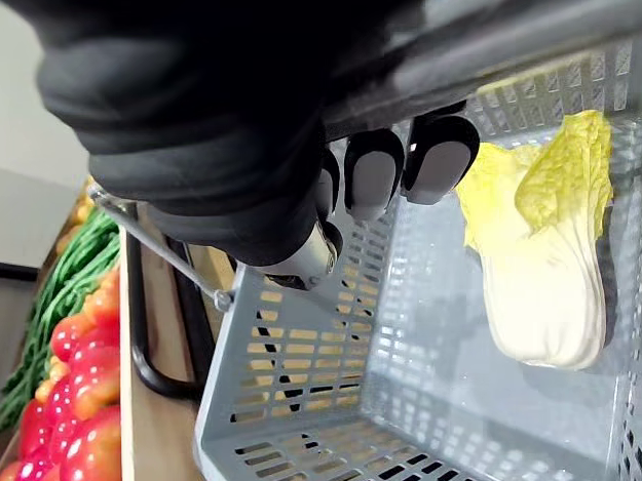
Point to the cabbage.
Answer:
[545, 259]

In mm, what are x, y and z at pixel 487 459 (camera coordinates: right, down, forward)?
(137, 181, 252)

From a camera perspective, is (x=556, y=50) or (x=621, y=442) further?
(x=621, y=442)

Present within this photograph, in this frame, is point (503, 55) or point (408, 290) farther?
point (408, 290)

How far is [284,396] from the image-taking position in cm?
28.5

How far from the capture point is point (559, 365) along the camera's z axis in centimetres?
23.1

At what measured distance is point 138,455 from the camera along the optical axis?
10.00 inches

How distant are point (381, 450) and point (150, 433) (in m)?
0.21

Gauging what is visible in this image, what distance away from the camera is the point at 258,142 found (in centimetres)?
6.0

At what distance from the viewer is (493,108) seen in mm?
289

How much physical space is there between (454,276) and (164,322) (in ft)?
1.20

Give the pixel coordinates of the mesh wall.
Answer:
[297, 373]

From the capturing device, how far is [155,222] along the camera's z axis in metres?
0.08

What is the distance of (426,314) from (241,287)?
19.4cm

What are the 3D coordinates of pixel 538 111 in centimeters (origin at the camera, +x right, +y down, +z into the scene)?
(18.9, -11.3, 28.0)

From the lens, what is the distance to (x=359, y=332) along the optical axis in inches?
13.53

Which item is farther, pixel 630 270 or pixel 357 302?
pixel 357 302

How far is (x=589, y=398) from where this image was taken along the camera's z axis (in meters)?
0.24

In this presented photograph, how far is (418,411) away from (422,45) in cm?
32.2
